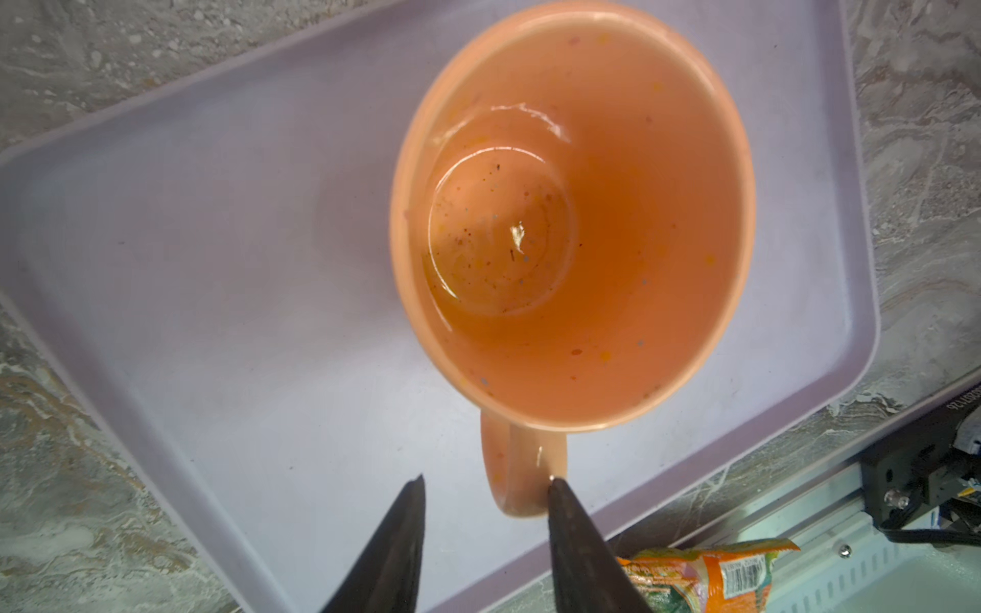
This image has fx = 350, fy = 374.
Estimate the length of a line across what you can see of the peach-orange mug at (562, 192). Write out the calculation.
Real span ≈ 8.8 cm
Opposite edges: (485, 31), (662, 401)
Apparent span = √((662 - 485)² + (401 - 31)²) = 410 px
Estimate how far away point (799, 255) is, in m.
0.21
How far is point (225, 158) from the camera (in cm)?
14.0
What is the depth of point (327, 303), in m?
0.16
